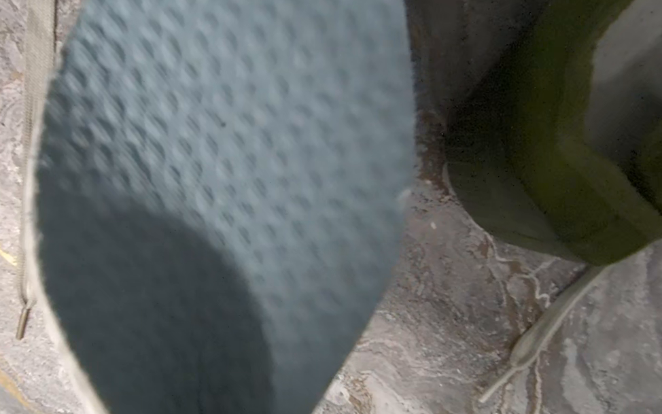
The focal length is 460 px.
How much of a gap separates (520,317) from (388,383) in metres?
0.063

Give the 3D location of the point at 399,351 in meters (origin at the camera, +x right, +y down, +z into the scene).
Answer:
(0.029, 0.062, 0.221)

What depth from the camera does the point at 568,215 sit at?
0.155 metres

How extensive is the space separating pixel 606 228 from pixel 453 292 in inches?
2.91

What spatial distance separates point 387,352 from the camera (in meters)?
0.220

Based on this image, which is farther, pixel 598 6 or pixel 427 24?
pixel 427 24

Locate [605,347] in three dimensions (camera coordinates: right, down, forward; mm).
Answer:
(115, 59, 235)

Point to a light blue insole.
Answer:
(225, 168)

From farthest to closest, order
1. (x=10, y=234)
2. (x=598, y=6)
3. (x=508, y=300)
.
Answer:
(x=508, y=300) > (x=10, y=234) > (x=598, y=6)

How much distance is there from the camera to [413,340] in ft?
0.724

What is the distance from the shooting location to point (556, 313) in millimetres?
228

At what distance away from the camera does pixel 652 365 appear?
0.787 ft

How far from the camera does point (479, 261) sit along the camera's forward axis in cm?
21.9

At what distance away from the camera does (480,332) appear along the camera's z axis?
0.225 metres

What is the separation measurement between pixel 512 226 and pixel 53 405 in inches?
8.55

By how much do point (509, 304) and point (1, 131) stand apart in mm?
236

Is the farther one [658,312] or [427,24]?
[658,312]

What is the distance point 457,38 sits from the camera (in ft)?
0.666
